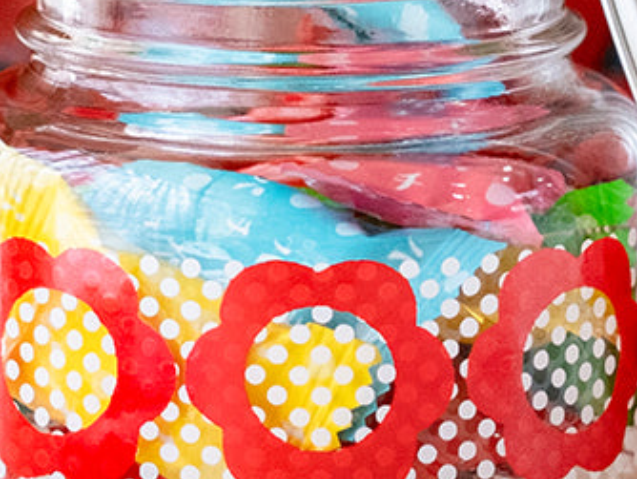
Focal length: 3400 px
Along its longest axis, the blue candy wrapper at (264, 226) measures 5 cm.
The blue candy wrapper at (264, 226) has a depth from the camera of 41 cm.
